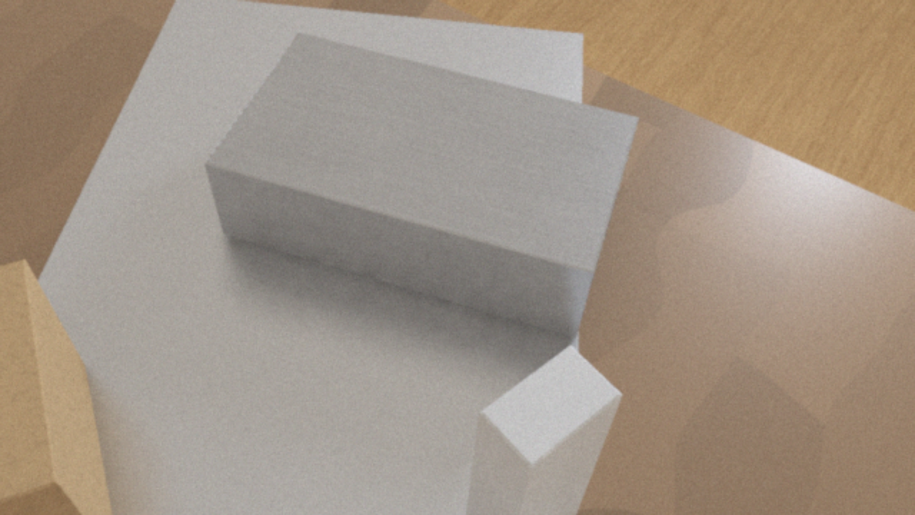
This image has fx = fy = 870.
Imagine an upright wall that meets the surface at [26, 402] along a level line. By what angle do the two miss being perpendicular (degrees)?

Approx. 0°.

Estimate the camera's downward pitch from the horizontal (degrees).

Approx. 52°.

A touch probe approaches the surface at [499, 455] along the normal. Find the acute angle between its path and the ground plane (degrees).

Approx. 0°.

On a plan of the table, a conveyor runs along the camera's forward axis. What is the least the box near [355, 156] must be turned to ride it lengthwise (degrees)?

Approx. 75°.

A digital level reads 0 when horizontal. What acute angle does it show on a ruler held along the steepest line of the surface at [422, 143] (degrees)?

Approx. 0°.

